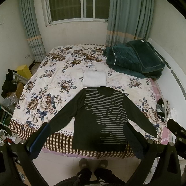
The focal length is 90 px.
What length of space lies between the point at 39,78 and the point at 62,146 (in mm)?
837

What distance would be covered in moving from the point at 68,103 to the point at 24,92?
640 mm

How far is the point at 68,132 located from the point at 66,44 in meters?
1.74

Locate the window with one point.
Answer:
(79, 10)

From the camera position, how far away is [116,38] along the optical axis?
1.39 m

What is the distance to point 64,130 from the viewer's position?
579 millimetres

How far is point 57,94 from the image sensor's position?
0.82 m

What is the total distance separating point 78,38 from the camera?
1506 mm

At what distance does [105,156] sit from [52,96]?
2.344 ft

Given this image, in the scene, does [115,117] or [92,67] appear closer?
[115,117]

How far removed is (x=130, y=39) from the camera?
1.33 metres

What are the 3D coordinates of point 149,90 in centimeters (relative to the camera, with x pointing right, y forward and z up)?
(66.0, 87.7, 4.0)

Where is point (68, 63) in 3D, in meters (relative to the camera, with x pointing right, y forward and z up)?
(-0.323, 1.095, 0.391)

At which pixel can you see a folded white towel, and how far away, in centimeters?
[94, 78], 91.6 centimeters

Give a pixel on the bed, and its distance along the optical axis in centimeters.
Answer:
(51, 91), 83.2 centimeters

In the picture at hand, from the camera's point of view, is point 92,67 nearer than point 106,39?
Yes

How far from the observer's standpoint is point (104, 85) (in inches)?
34.32

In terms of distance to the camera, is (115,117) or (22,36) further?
(22,36)

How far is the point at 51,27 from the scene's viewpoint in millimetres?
1288

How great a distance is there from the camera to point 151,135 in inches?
22.01

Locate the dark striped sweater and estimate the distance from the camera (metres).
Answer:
(99, 112), 0.666 metres
